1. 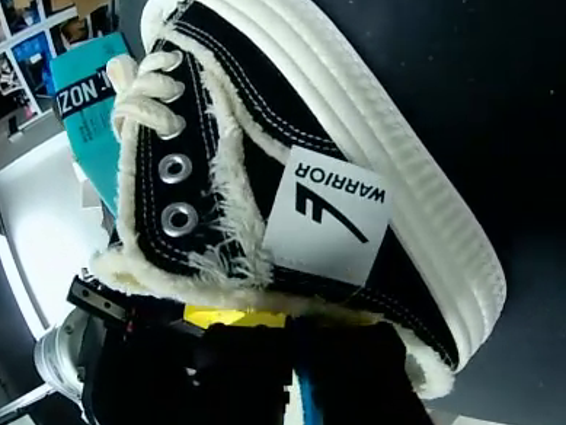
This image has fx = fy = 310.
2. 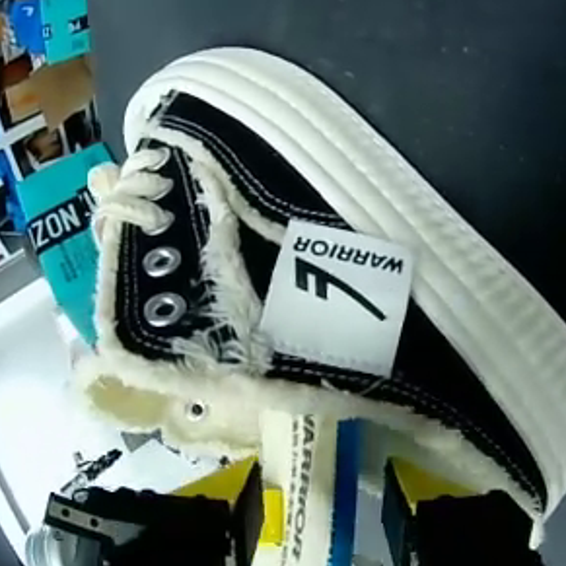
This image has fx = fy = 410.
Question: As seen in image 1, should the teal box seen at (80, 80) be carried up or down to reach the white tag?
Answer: Down.

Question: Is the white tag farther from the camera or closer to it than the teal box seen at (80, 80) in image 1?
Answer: Closer.

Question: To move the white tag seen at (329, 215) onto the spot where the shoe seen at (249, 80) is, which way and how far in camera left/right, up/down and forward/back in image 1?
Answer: Left 0.027 m / up 0.047 m / forward 0.015 m.

